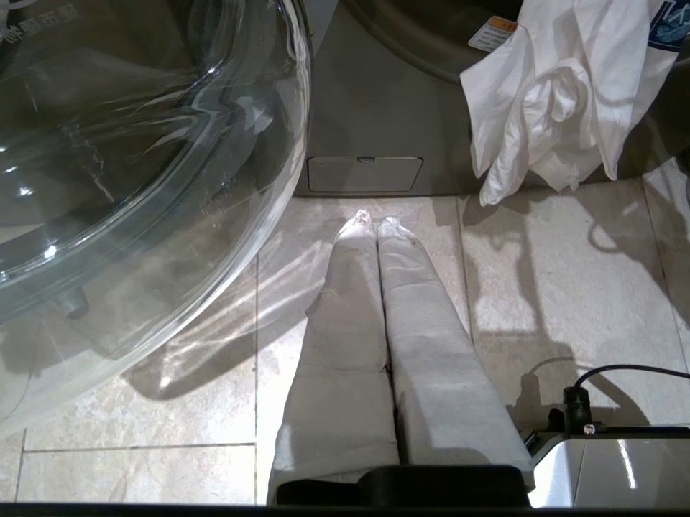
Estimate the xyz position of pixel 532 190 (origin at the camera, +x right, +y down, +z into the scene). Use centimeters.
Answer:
(32.3, -11.7, 80.7)

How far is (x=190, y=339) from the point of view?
707mm

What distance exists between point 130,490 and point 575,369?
68.5cm

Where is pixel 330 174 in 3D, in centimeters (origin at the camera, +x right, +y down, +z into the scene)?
(-2.3, -12.6, 69.9)

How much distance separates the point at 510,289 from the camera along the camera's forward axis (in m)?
0.754

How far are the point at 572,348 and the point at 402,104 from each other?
47.4 centimetres

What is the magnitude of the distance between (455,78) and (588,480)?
0.423 metres

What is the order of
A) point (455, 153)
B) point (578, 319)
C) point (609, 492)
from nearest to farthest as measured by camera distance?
point (609, 492), point (455, 153), point (578, 319)

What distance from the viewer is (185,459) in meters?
0.658

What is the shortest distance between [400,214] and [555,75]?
1.157 ft

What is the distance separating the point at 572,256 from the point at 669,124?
234 millimetres

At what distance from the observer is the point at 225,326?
71.6cm

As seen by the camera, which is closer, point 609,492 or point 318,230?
point 609,492

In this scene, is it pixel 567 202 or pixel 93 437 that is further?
pixel 567 202

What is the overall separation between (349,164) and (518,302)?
350 mm

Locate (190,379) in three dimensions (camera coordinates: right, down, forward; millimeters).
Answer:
(-235, 183, 690)

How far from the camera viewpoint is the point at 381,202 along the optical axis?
0.787 meters

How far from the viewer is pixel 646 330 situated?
0.742 meters

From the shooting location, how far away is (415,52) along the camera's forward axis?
1.511ft

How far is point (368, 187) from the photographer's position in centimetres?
74.1

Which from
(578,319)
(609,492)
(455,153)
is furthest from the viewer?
(578,319)

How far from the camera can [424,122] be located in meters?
0.566

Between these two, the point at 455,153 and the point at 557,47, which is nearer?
the point at 557,47
